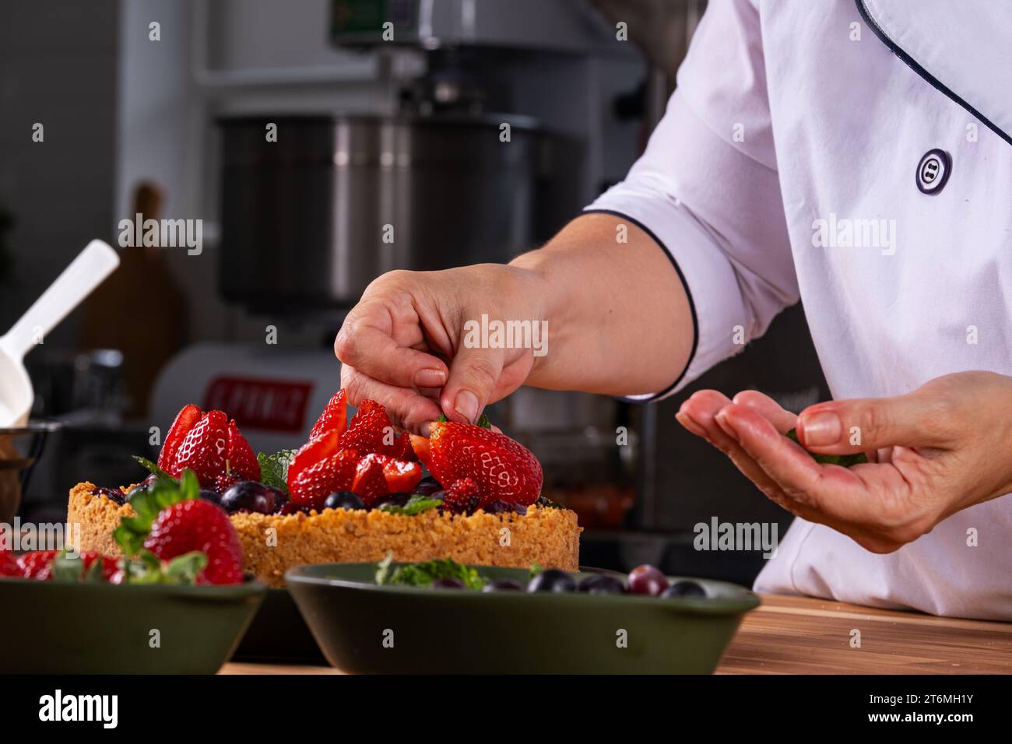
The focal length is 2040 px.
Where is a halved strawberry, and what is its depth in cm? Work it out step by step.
Position in the image: (484, 463)
Edges: (413, 440), (540, 486)
Span in the image = √((540 - 413)² + (486 - 440)²) = 135 px
True span ≈ 5.6 cm
Depth = focal length × true span / span in the image = 2040 × 5.6 / 135 = 84.6 cm
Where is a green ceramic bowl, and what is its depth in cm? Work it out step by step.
Position in the image: (512, 625)
Edges: (302, 612), (731, 636)
Span in the image = √((731 - 302)² + (636 - 612)²) = 430 px
True span ≈ 14.7 cm
Depth = focal length × true span / span in the image = 2040 × 14.7 / 430 = 69.7 cm
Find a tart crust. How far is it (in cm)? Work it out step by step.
Position in the image: (363, 535)
Edges: (67, 518), (577, 542)
Span in the image = √((577 - 67)² + (542 - 518)²) = 511 px
True span ≈ 19.7 cm
Depth = focal length × true span / span in the image = 2040 × 19.7 / 511 = 78.6 cm
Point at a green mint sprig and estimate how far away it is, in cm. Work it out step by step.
Position in the image: (427, 573)
Edges: (377, 572), (486, 579)
Span in the image = √((486 - 377)² + (579 - 572)²) = 109 px
True span ≈ 3.9 cm
Depth = focal length × true span / span in the image = 2040 × 3.9 / 109 = 73.0 cm
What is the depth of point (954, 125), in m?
1.06
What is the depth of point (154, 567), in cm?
68.7
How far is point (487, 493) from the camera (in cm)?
84.0
